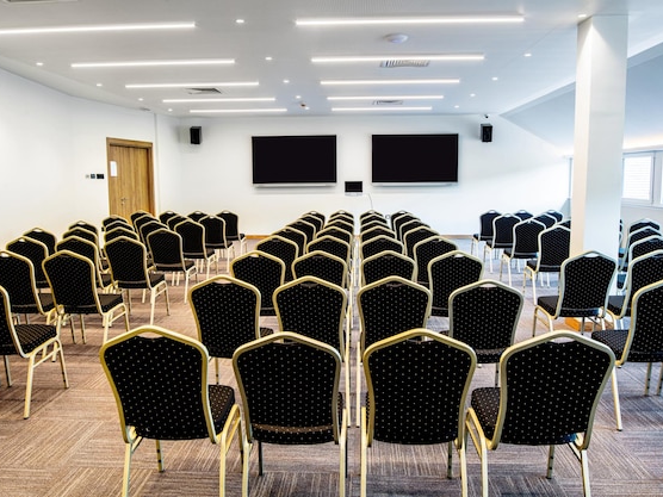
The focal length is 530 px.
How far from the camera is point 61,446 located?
142 inches

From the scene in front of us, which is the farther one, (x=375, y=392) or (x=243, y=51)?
(x=243, y=51)

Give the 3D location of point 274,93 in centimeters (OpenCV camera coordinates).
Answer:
(-123, -338, 1161)

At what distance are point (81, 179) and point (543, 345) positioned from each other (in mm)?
11950

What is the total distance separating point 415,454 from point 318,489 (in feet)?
2.36

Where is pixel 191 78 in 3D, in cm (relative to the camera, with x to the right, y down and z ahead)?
(-256, -312, 975)

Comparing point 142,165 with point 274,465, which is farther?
point 142,165

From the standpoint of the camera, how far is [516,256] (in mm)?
8559

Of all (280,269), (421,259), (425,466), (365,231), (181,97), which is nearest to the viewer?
(425,466)

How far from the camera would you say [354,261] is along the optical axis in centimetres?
809

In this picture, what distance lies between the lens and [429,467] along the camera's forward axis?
10.8 feet

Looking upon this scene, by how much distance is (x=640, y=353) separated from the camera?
3744mm

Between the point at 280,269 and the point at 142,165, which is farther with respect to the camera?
the point at 142,165

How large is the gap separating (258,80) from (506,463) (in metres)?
8.50

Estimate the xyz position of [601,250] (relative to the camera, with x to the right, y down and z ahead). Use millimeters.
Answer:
(3372, 29, 6610)

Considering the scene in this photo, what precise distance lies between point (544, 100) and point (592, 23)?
21.6 feet

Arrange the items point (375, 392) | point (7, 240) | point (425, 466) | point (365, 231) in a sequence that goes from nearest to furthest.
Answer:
point (375, 392) < point (425, 466) < point (365, 231) < point (7, 240)

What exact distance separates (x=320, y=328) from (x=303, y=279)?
1.51ft

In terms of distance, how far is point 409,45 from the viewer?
7486 mm

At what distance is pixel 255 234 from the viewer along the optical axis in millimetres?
16475

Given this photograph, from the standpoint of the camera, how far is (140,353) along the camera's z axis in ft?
8.30

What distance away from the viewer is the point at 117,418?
4.02 meters

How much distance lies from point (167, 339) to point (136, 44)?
6075mm
